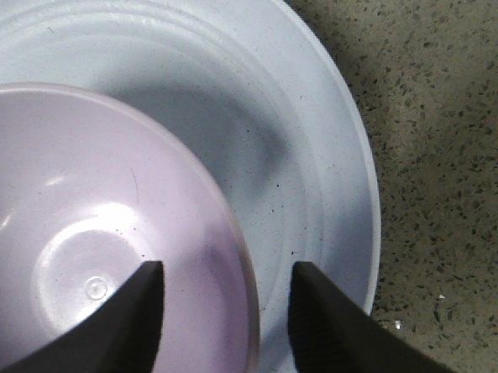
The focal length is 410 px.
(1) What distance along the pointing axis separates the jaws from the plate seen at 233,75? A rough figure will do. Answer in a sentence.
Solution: The approach depth from the fingertips to the plate seen at 233,75 is about 3 inches.
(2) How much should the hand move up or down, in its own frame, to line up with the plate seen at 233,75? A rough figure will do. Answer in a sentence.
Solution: For the arm to point straight at the plate seen at 233,75, its up/down shift in gripper coordinates is 2 inches up.
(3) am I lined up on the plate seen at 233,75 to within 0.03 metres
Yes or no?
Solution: No
